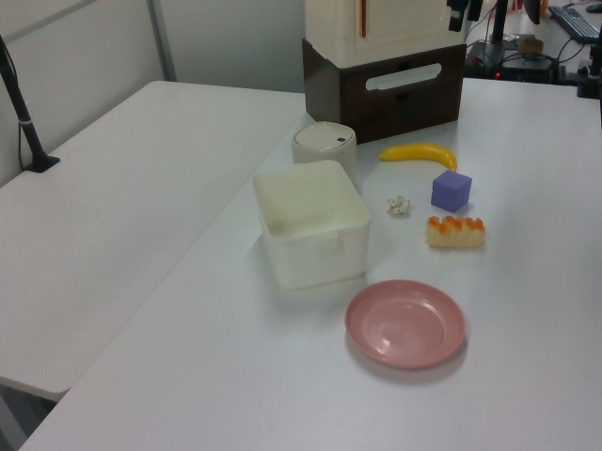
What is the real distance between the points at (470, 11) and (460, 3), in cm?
12.5
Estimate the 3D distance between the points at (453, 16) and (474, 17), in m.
0.10
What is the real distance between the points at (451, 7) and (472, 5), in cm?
11.8
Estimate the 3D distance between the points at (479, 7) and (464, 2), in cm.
9.8
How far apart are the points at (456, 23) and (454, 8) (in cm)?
3.2
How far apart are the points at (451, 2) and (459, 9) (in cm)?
1.9
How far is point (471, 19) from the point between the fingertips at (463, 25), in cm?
4.4
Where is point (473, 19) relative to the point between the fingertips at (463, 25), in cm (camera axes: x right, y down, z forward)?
2.7, -2.2, 2.7
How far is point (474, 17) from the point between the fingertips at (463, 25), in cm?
4.5
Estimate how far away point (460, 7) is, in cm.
98.9
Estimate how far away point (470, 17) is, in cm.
110.0
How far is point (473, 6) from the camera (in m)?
1.09
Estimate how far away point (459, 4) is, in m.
0.98
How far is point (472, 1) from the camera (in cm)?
108.4
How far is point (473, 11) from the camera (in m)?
1.09
